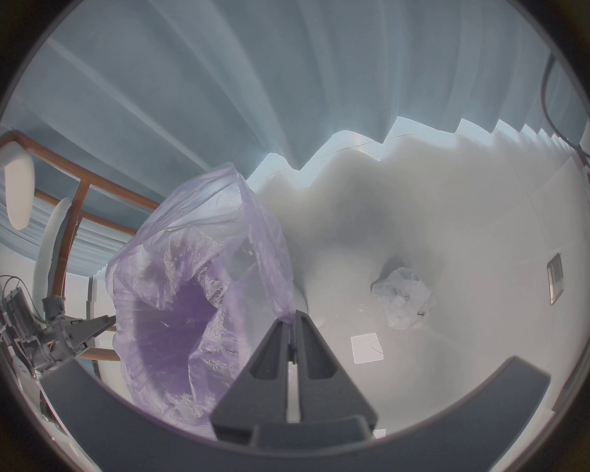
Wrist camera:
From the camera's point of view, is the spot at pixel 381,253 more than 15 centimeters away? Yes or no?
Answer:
Yes.
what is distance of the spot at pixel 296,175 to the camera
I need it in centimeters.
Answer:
42.3
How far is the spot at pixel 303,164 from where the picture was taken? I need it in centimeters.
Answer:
38.9
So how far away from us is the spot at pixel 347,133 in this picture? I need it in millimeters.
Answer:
387
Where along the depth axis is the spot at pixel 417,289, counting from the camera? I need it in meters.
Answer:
0.185
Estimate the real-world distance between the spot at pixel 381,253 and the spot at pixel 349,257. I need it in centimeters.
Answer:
6.8
